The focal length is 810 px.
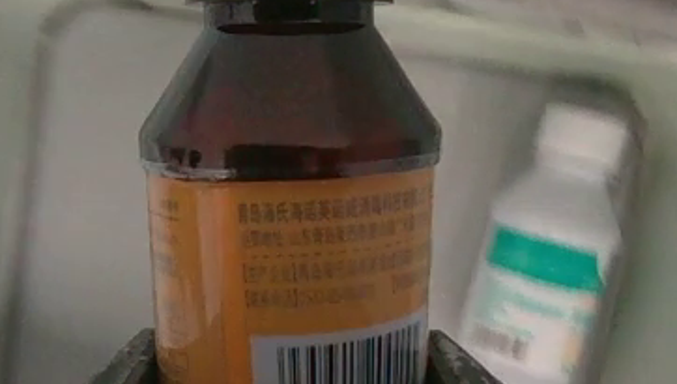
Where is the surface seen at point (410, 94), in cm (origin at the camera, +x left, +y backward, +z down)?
(-1.0, -11.5, -1.3)

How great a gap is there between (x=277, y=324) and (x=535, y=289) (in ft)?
0.618

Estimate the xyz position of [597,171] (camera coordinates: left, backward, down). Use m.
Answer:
(-0.089, -0.282, -0.007)

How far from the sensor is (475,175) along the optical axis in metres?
0.321

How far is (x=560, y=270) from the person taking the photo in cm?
27.5

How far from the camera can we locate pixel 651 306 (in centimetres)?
28.6

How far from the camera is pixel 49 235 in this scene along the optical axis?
32.0cm

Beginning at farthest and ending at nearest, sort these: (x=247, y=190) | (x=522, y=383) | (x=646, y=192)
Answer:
(x=646, y=192)
(x=522, y=383)
(x=247, y=190)

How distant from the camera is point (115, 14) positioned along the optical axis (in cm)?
31.7

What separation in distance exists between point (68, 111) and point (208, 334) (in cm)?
23.5

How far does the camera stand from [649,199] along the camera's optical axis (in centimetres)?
30.1

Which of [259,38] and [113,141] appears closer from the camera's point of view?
[259,38]

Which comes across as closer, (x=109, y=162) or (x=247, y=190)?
(x=247, y=190)

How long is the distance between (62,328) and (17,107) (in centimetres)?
9.0

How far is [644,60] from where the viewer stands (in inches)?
9.77

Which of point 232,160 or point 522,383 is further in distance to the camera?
point 522,383

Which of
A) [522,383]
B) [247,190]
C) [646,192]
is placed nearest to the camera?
[247,190]

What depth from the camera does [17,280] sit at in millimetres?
319

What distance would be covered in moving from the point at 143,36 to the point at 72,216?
0.252ft

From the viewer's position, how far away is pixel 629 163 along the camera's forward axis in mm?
293

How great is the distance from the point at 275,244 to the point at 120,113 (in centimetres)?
23.2

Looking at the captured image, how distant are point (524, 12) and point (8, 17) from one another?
0.550 ft

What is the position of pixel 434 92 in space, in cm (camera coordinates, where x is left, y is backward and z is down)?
(-3.7, -32.0, -3.8)
